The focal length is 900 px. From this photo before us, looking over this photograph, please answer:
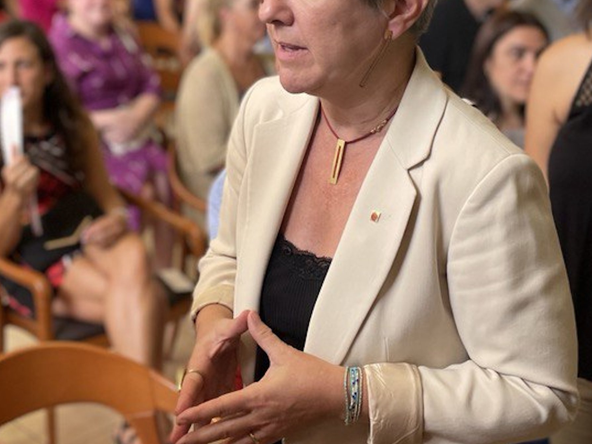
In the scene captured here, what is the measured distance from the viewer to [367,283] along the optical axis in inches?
49.4

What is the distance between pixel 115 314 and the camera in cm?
310

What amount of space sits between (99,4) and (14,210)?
139 cm

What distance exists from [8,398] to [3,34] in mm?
1678

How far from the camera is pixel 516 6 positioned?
427 cm

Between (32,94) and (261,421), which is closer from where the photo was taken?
(261,421)

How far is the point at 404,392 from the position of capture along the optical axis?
1.21m

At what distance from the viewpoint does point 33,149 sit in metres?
3.17

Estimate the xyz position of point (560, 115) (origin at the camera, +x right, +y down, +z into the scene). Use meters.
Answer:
(0.55, -0.22, 1.87)

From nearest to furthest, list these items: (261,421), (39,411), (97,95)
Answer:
1. (261,421)
2. (39,411)
3. (97,95)

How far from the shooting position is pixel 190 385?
131cm

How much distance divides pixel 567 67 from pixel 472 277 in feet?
2.65

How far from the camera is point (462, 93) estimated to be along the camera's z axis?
363cm

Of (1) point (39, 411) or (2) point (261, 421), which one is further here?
(1) point (39, 411)

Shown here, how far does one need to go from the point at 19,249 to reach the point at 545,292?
2.35 metres

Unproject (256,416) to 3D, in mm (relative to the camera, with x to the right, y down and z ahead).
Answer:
(-52, 249, 1207)

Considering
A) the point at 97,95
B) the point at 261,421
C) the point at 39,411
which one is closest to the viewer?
the point at 261,421

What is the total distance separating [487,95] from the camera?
10.8ft

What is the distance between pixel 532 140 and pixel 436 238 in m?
0.79

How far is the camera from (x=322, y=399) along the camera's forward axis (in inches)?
47.7

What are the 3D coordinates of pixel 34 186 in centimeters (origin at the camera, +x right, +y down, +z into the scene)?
(-91, -13, 312)

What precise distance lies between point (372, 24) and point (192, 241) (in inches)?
94.3

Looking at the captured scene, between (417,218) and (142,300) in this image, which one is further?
(142,300)
